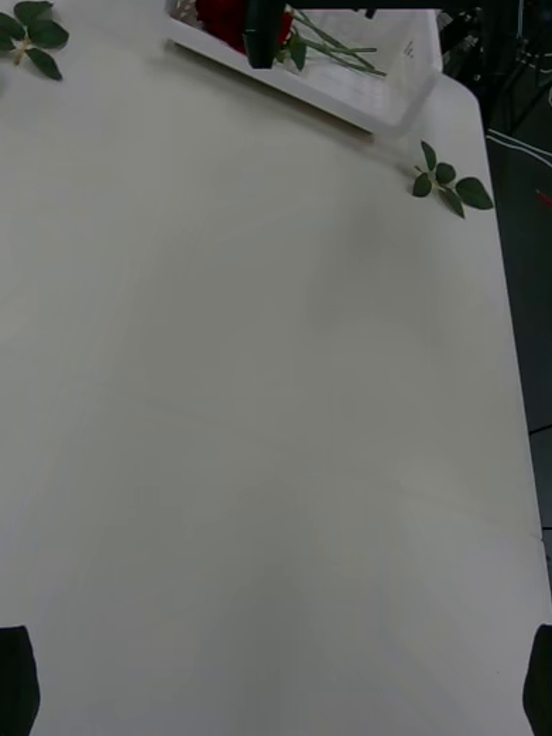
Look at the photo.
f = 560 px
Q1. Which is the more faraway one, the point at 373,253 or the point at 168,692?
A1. point at 373,253

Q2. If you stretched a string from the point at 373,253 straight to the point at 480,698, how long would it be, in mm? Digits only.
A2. 433

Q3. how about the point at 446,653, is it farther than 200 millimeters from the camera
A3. yep

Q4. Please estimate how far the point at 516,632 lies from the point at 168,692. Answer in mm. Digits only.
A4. 267

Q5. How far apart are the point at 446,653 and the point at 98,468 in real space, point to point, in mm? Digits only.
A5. 277

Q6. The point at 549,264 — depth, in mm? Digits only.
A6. 2294

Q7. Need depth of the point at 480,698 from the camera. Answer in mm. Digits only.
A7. 379

